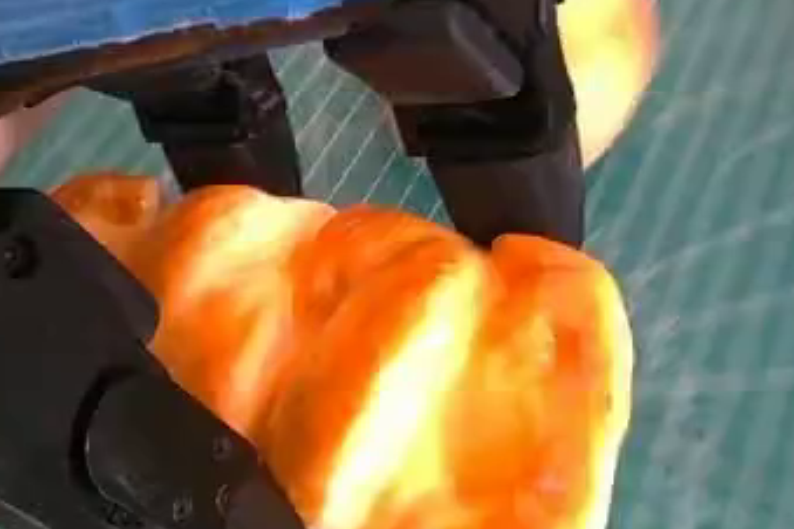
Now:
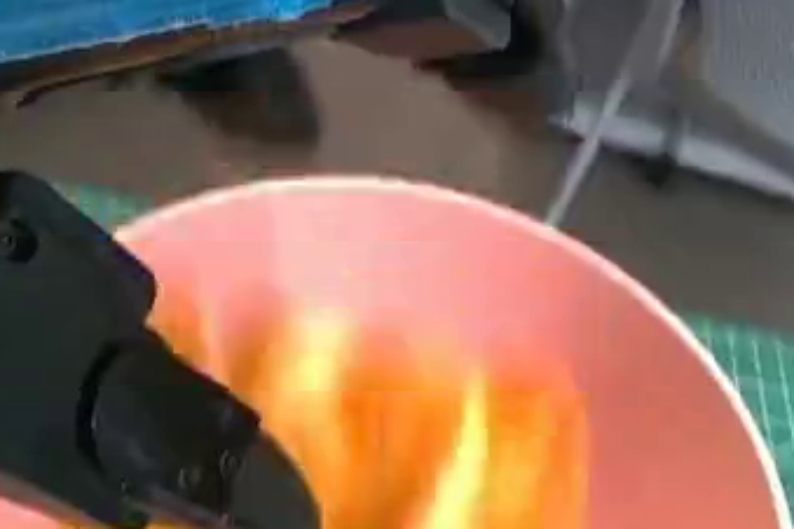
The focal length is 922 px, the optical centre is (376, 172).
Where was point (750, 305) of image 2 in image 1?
out of view
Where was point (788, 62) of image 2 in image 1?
out of view
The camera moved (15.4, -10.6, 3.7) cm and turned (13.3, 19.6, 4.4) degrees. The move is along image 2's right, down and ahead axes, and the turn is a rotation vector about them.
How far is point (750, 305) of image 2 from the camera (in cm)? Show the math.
Match in image 1: out of view, so can't triangulate
Depth by eye ≈ 129.1 cm
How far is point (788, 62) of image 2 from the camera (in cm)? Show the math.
Match in image 1: out of view, so can't triangulate
Depth by eye ≈ 84.4 cm
